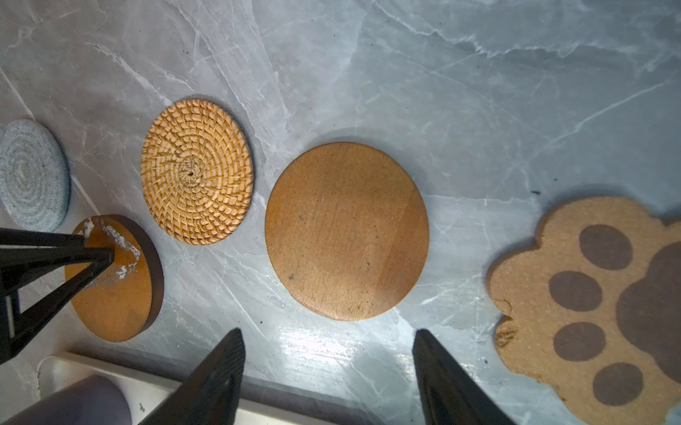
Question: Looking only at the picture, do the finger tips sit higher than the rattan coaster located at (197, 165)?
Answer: No.

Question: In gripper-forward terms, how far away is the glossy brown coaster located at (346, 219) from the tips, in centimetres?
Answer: Measured along the approach axis, the fingertips are short of the glossy brown coaster located at (346, 219) by 7.3cm.

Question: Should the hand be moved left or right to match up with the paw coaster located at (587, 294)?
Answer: To center on the paw coaster located at (587, 294), the arm must translate right.

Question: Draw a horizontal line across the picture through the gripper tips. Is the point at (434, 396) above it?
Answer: No.

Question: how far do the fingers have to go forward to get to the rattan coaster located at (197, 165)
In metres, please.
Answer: In the gripper's forward direction, the gap from the tips to the rattan coaster located at (197, 165) measures 0.118m.

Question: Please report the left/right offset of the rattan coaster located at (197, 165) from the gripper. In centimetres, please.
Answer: Compared with the fingertips, the rattan coaster located at (197, 165) sits off to the side by 10.9cm to the left.

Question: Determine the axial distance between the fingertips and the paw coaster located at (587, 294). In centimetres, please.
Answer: The along-axis distance from the fingertips to the paw coaster located at (587, 294) works out to 3.4cm.

